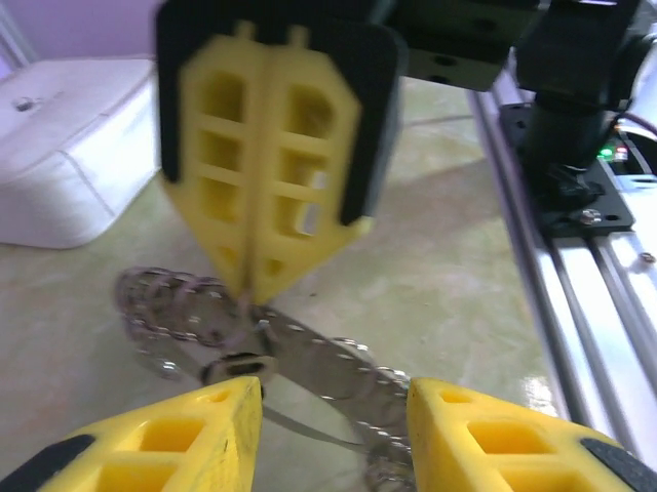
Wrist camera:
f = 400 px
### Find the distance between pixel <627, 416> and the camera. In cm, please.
23.3 centimetres

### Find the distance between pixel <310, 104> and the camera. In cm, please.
8.7 centimetres

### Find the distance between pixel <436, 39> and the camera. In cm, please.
10.5 centimetres

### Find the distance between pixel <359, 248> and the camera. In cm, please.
35.2 centimetres

